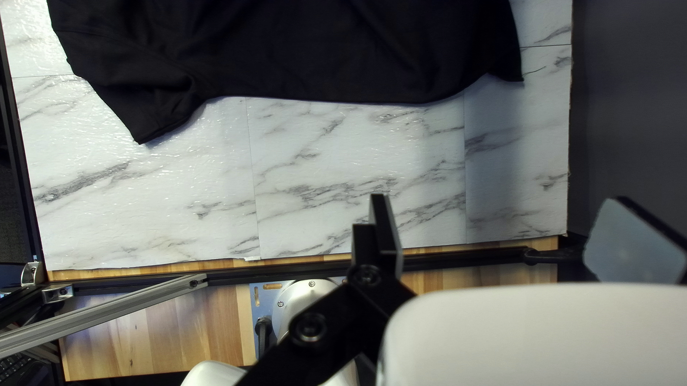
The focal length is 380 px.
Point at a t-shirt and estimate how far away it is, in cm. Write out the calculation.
Pixel: (308, 50)
Edge pixels: (73, 71), (520, 71)
Size in pixels = 520 - 73 = 447 px
Physical size ≈ 60.3 cm
Distance = focal length · physical size / size in pixels = 380 · 60.3 / 447 = 51.3 cm
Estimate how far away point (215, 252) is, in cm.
55.5
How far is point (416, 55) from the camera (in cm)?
51.5
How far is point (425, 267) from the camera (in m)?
0.569
